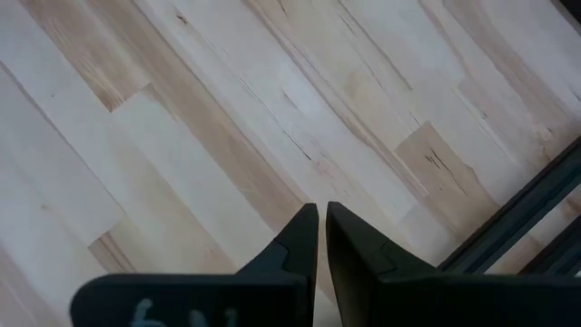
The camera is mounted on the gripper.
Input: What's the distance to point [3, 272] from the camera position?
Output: 247 mm from the camera.
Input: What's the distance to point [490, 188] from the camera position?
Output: 273 mm from the camera.
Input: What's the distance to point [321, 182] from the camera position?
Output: 265 mm from the camera.
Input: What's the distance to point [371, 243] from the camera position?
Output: 72 mm from the camera.
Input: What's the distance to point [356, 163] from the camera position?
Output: 268 mm from the camera.
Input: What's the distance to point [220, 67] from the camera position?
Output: 267 mm from the camera.
